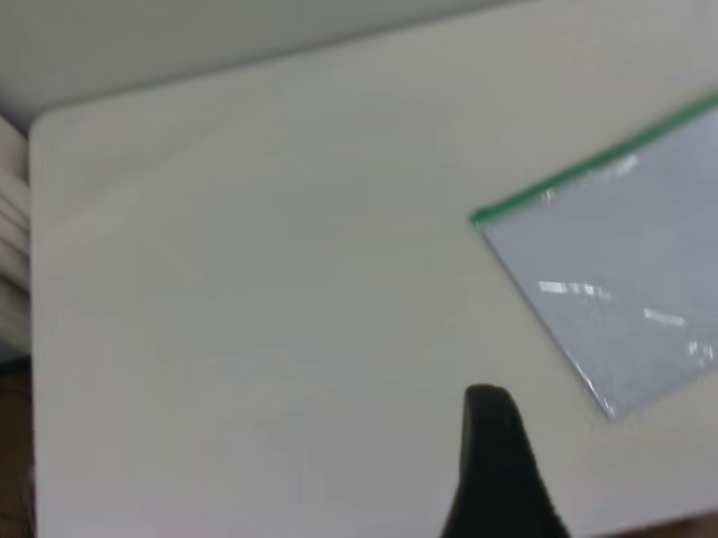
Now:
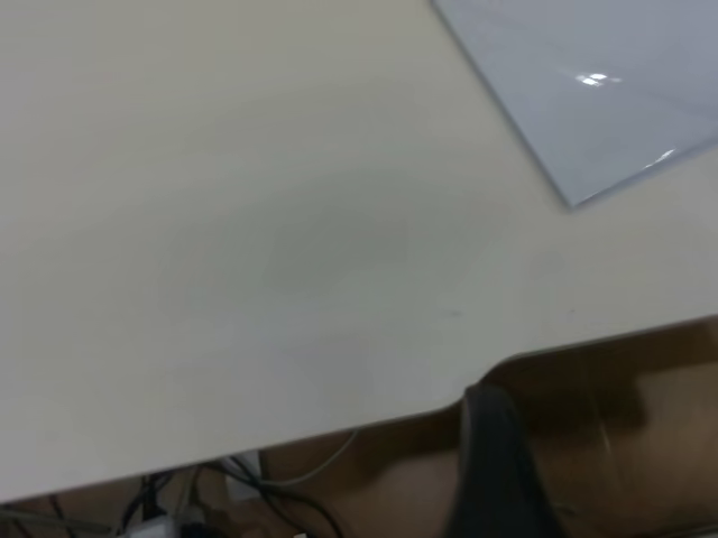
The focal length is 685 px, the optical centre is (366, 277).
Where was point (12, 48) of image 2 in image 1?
[160, 300]
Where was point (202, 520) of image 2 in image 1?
out of view
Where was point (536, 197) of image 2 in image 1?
[581, 414]
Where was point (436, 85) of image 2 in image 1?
[493, 319]
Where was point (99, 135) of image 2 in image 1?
[231, 371]
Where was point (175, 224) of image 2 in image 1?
[293, 445]
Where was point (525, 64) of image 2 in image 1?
[564, 298]
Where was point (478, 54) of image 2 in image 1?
[525, 291]
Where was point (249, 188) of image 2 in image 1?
[349, 412]
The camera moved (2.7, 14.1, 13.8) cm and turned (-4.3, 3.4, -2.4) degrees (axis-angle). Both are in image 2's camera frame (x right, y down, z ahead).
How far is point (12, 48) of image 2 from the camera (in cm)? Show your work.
Match in image 1: (160, 300)
Lens distortion: small
Corrected for the turn = (160, 300) rotated by (4.3, -3.4, 2.4) degrees = (115, 239)
Shift in y = 239 - 48 = 191 px
Pixels from centre = 239 - 277 = -38 px
Depth = (focal length * move down - pixels from centre * move ahead) / shift = (685 * 14.1 - (-38) * 13.8) / 191 = (9658.5 - (-524.4)) / 191 = 10182.9 / 191 = 53.3 cm
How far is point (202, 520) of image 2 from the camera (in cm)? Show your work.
Match in image 1: out of view, so can't triangulate
Depth ≈ 124.3 cm
